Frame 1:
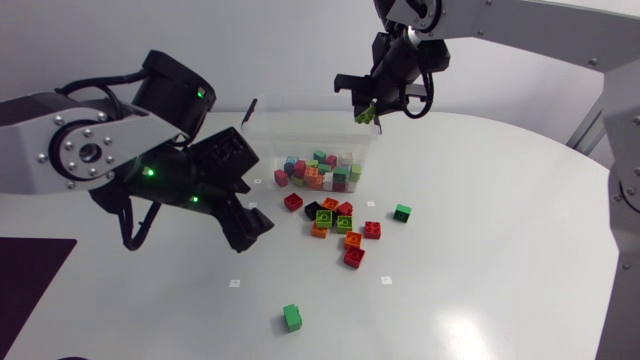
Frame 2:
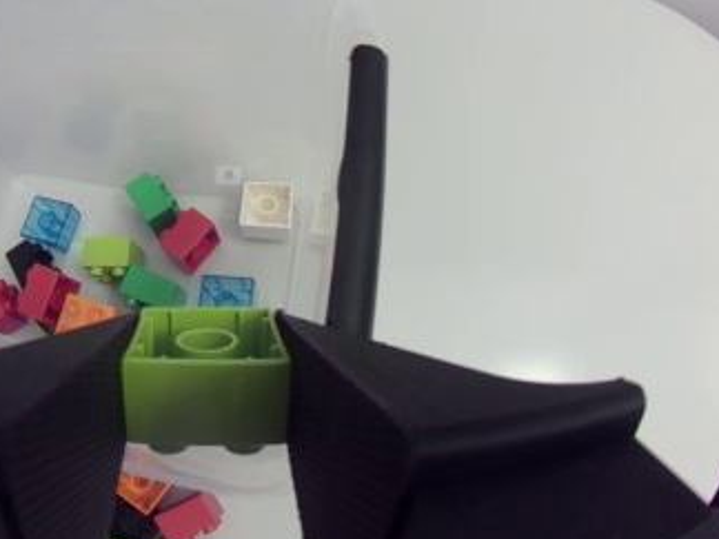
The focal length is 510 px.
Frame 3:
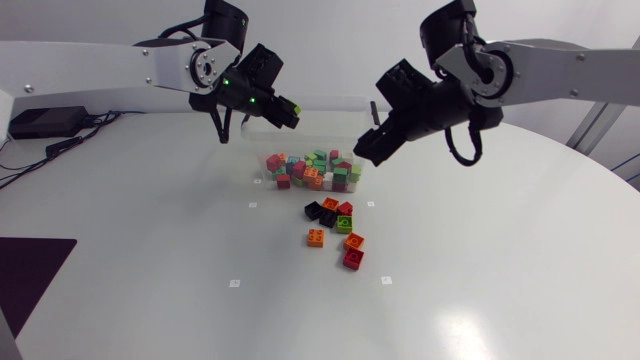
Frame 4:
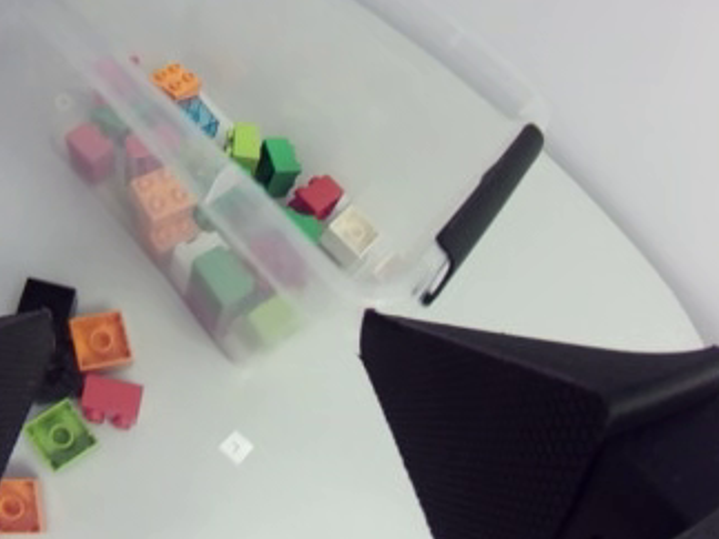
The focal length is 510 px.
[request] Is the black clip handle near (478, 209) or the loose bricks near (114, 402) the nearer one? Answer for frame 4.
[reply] the black clip handle
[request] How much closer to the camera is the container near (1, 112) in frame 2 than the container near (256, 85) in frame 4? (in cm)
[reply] 11.2 cm
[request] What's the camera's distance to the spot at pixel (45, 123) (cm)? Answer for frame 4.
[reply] 32.2 cm
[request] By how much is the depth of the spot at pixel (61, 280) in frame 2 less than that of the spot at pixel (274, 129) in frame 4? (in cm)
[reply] 12.1 cm
